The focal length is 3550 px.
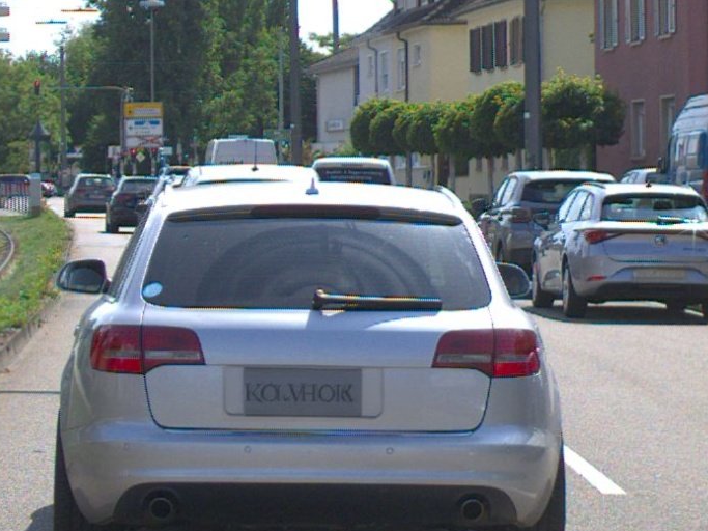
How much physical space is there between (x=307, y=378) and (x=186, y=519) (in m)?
0.61

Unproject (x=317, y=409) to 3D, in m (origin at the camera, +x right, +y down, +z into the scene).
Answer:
(-0.12, 0.48, 11.87)

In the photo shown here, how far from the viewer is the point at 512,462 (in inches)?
463

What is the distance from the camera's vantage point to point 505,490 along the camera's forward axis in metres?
11.7

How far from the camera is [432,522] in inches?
462

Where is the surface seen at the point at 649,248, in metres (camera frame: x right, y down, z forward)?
(3.10, -0.18, 37.30)

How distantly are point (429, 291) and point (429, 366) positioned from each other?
258mm

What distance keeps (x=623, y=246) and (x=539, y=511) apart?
25.6 meters

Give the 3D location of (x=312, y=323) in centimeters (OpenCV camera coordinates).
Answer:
(-14, 19, 1182)

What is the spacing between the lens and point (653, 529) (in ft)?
49.7

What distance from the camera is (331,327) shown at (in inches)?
463

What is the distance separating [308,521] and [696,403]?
1184cm

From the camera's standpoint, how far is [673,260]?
37.2m

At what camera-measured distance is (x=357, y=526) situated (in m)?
11.7

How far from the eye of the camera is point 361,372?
38.7ft

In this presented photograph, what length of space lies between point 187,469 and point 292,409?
43cm

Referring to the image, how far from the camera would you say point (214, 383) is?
1178 centimetres

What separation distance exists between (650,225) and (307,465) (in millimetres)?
25875
